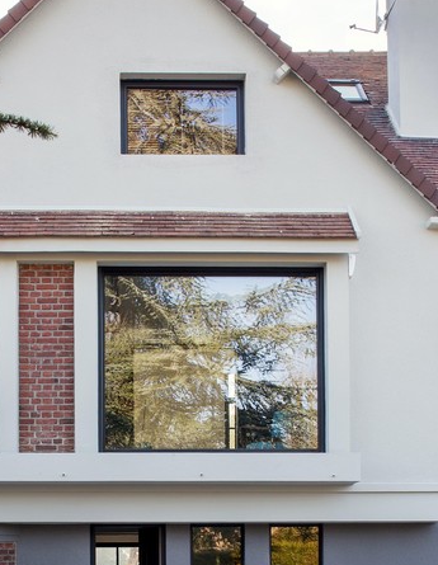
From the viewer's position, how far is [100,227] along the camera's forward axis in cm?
1196

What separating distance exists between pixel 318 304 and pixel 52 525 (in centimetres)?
397

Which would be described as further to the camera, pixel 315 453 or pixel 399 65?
pixel 399 65

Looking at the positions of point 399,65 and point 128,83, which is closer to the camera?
point 128,83

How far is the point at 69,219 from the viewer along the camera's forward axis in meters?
12.0

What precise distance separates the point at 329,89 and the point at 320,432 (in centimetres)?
396

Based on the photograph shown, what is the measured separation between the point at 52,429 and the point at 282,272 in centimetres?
318

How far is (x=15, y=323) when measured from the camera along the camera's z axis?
11.9 metres

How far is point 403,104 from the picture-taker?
1577 cm

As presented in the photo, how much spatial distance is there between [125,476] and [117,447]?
1.30 ft

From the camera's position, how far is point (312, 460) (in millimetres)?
11805

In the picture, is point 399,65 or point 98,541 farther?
point 399,65

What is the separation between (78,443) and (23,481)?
0.72 metres

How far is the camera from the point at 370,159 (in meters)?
12.6

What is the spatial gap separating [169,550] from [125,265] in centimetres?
331

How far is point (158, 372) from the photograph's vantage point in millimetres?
12114

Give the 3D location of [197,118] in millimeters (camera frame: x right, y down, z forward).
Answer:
(-255, -1913, 12640)

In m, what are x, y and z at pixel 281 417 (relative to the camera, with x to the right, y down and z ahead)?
(0.71, 1.53, 12.10)

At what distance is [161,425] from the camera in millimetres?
12006

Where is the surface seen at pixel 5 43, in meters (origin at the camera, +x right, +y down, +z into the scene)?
(-2.44, -2.73, 12.35)

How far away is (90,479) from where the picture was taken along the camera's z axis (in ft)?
38.2
